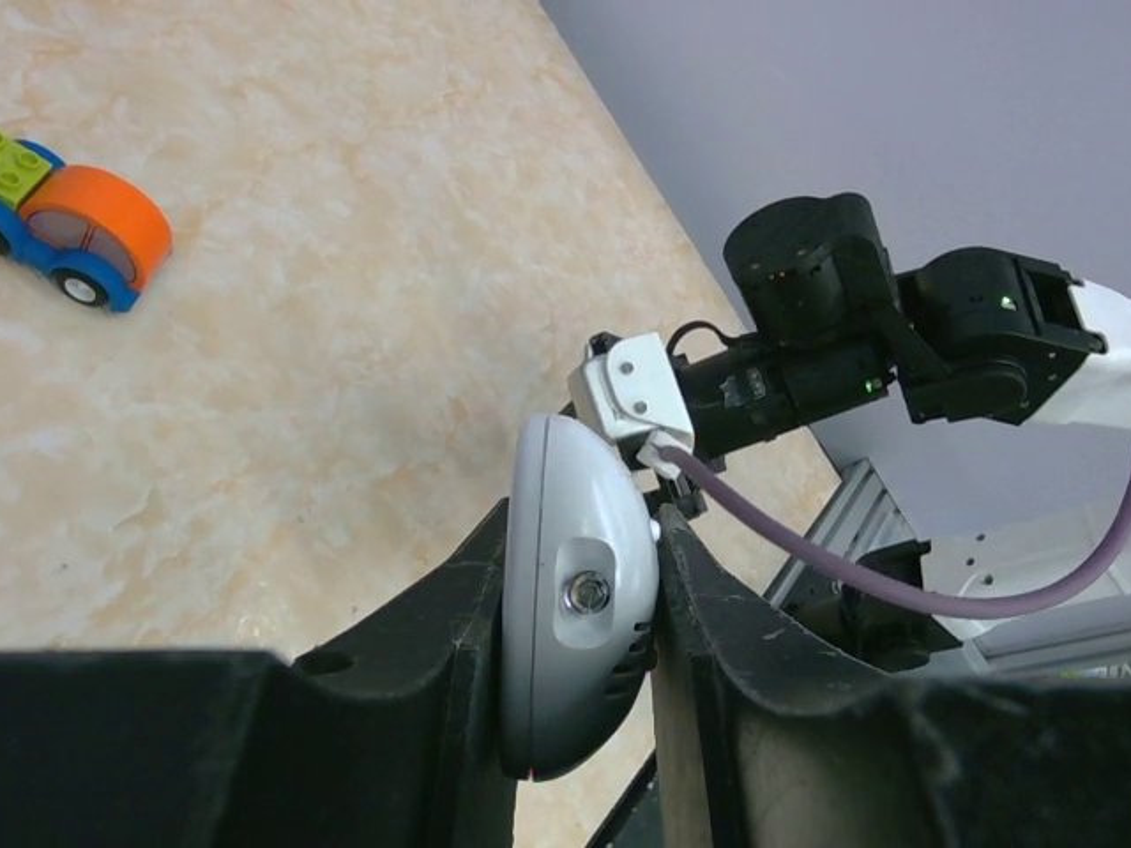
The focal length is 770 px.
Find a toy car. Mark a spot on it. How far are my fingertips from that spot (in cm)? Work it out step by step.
Where the fingertips would meet: at (585, 523), depth ≈ 14.9 cm
Toy car: at (50, 212), depth ≈ 36.7 cm
Ahead = object depth - fingertip depth = 36.7 - 14.9 = 21.8 cm
Right of the fingertips ≈ -26.0 cm
Down from the fingertips ≈ -12.2 cm
Straight-line distance = √(ahead² + right² + down²) = √(21.8² + (-26.0)² + (-12.2)²) = 36.1 cm
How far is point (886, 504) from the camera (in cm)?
90.9
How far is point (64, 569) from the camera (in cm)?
35.1
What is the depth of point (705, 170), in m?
0.889
